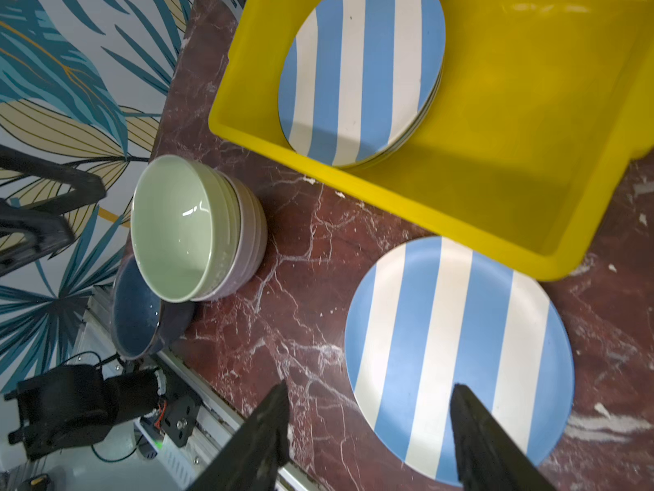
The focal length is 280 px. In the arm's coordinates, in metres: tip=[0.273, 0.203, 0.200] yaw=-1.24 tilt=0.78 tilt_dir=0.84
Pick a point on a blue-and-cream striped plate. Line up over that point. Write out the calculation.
Blue-and-cream striped plate: at (452, 319)
Spot straight below the gripper: (450, 333)
Gap right in the picture ≈ 0.003 m
Gap up in the picture ≈ 0.012 m
Picture right, in the arm's axes = (cos(yaw), sin(yaw)) = (cos(-1.24), sin(-1.24)) = (0.325, -0.946)
Picture up, in the arm's axes = (-sin(yaw), cos(yaw)) = (0.946, 0.325)
Move = gap right * picture right + gap up * picture up = 0.003 * (0.325, -0.946) + 0.012 * (0.946, 0.325) = (0.012, 0.001) m
Goal = tip + move = (0.273, 0.203) + (0.012, 0.001) = (0.285, 0.204) m
Distance to move = sqrt(0.012^2 + 0.001^2) = 0.012 m
Lined up to begin with (within 0.02 m)? 0.012 < 0.02, so yes
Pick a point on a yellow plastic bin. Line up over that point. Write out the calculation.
Yellow plastic bin: at (563, 82)
Spot straight below the gripper: (450, 333)
Gap right in the picture ≈ 0.111 m
Gap up in the picture ≈ 0.203 m
Picture right, in the arm's axes = (cos(yaw), sin(yaw)) = (cos(-1.24), sin(-1.24)) = (0.325, -0.946)
Picture up, in the arm's axes = (-sin(yaw), cos(yaw)) = (0.946, 0.325)
Move = gap right * picture right + gap up * picture up = 0.111 * (0.325, -0.946) + 0.203 * (0.946, 0.325) = (0.228, -0.039) m
Goal = tip + move = (0.273, 0.203) + (0.228, -0.039) = (0.501, 0.164) m
Distance to move = sqrt(0.228^2 + (-0.039)^2) = 0.231 m
Lined up to begin with (within 0.02 m)? 0.231 >= 0.02, so no
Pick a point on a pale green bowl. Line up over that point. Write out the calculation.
Pale green bowl: at (184, 213)
Spot straight below the gripper: (450, 333)
Gap right in the picture ≈ -0.312 m
Gap up in the picture ≈ 0.132 m
Picture right, in the arm's axes = (cos(yaw), sin(yaw)) = (cos(-1.24), sin(-1.24)) = (0.325, -0.946)
Picture up, in the arm's axes = (-sin(yaw), cos(yaw)) = (0.946, 0.325)
Move = gap right * picture right + gap up * picture up = -0.312 * (0.325, -0.946) + 0.132 * (0.946, 0.325) = (0.023, 0.338) m
Goal = tip + move = (0.273, 0.203) + (0.023, 0.338) = (0.296, 0.541) m
Distance to move = sqrt(0.023^2 + 0.338^2) = 0.339 m
Lined up to begin with (within 0.02 m)? 0.339 >= 0.02, so no
